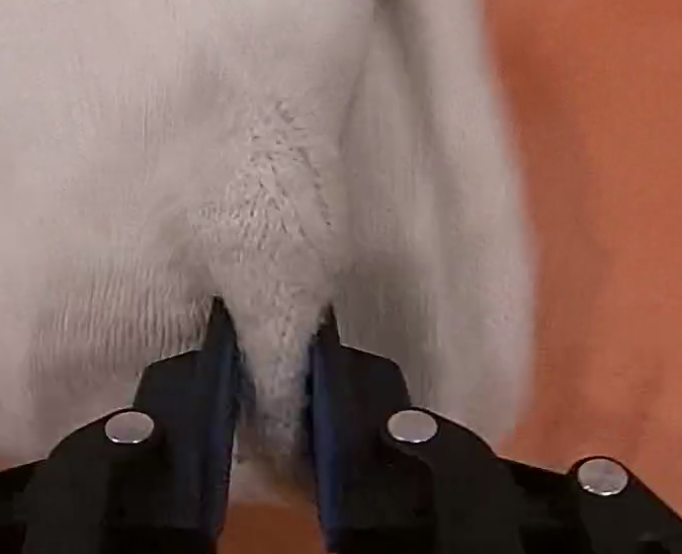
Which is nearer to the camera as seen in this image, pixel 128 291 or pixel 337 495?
pixel 337 495

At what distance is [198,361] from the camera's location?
98mm

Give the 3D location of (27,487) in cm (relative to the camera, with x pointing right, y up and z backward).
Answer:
(-3.6, -2.7, -6.7)

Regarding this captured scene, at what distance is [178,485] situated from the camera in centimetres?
7.3

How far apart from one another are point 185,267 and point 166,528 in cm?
6.7

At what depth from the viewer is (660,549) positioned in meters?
0.063

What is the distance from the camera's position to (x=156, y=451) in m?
0.078

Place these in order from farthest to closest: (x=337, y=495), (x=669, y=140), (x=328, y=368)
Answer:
(x=669, y=140) → (x=328, y=368) → (x=337, y=495)

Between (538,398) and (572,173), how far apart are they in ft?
0.217

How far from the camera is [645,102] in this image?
17.6cm

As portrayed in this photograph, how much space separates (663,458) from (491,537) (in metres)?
0.094

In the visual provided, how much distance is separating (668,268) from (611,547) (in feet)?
0.364

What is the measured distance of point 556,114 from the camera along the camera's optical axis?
183mm

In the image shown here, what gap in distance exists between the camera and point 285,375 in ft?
0.352

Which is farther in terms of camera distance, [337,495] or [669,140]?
[669,140]

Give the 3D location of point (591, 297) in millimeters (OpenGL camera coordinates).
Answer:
(66, -8, -157)

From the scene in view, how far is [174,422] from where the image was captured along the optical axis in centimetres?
8.5

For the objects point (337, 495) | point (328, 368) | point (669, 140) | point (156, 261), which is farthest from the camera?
point (669, 140)

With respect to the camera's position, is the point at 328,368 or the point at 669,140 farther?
the point at 669,140

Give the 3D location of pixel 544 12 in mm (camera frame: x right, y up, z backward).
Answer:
(75, 90, -202)

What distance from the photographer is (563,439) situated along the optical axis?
14.4 centimetres

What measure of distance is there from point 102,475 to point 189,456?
0.040 ft
